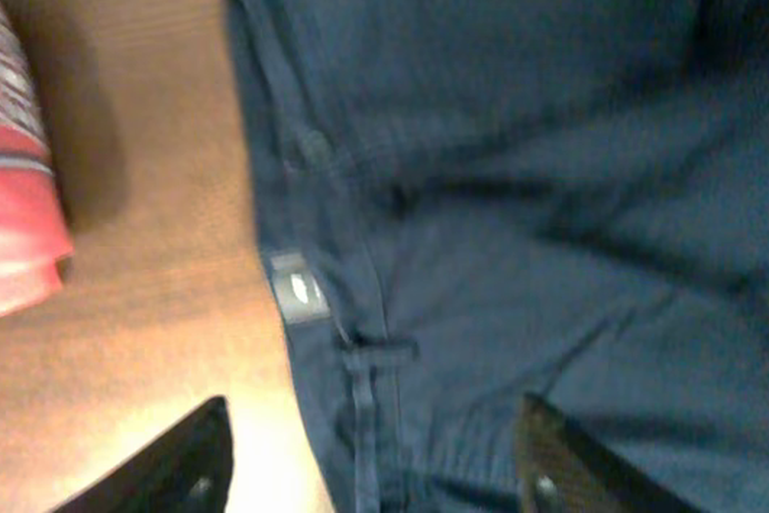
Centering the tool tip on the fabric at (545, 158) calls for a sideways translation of 0.087 m right.
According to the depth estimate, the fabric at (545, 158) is 0.244 m from the camera.
